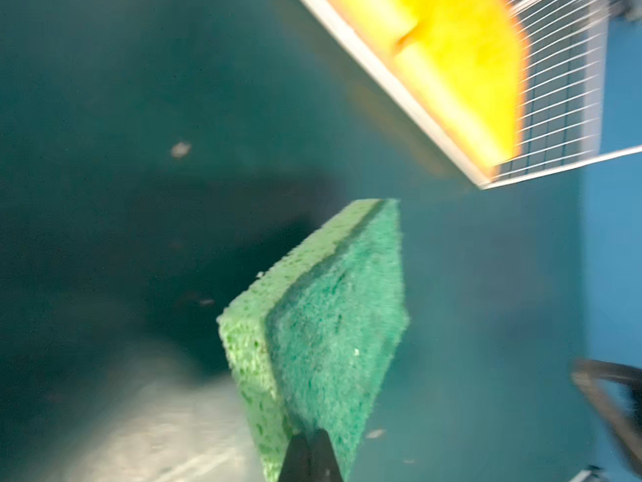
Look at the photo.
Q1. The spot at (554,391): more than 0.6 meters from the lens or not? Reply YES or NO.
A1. NO

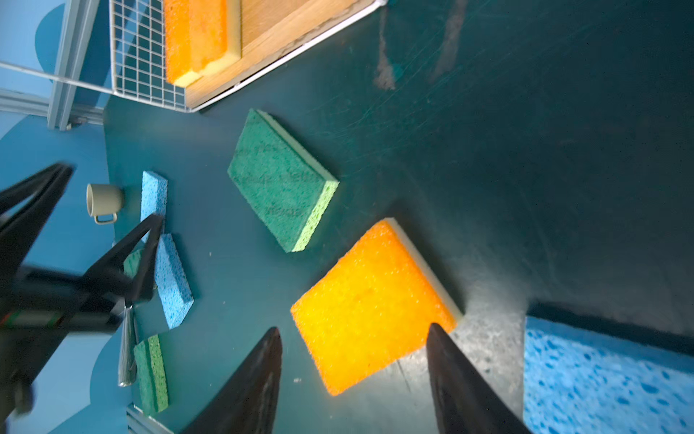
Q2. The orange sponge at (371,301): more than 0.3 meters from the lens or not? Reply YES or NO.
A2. NO

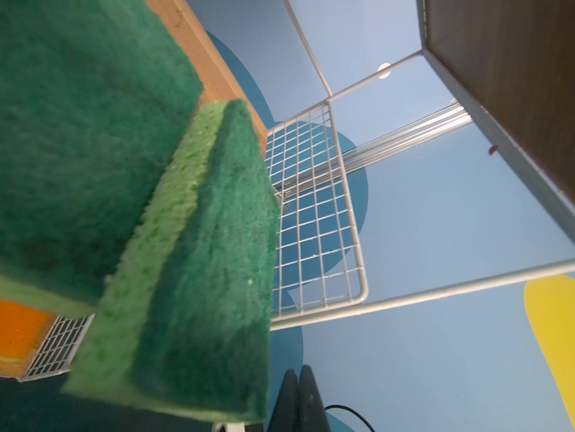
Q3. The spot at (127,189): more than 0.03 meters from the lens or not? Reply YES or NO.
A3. YES

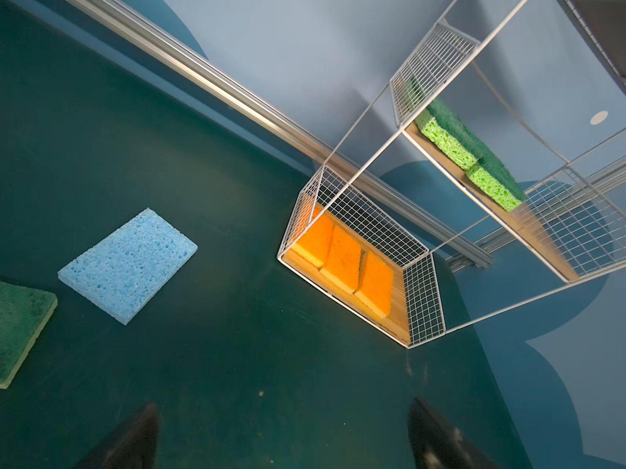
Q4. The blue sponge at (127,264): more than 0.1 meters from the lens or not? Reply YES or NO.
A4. YES

